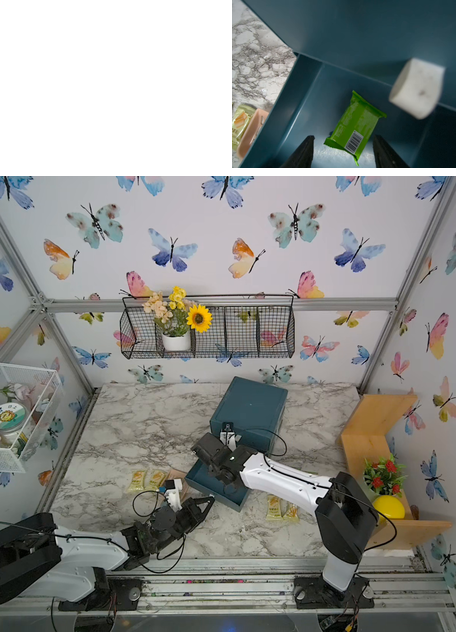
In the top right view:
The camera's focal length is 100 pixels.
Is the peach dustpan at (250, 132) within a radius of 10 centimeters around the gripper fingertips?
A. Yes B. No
B
